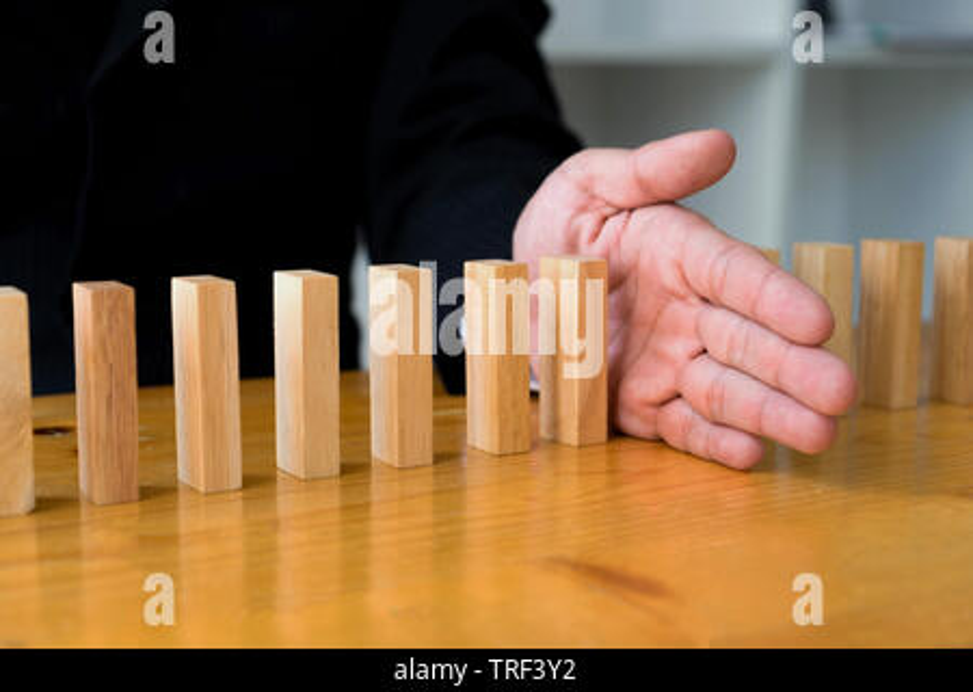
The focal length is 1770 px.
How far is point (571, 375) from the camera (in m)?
0.674
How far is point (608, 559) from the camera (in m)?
0.545
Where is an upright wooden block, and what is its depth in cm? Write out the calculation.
Position in the image: (107, 392)
Edge pixels: (102, 282), (111, 502)
Apparent size = √((111 - 102)² + (502 - 282)²) = 220 px
True size ≈ 7.4 cm
Distance from the camera = focal length · true size / apparent size = 1770 · 7.4 / 220 = 59.5 cm
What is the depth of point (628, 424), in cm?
68.6
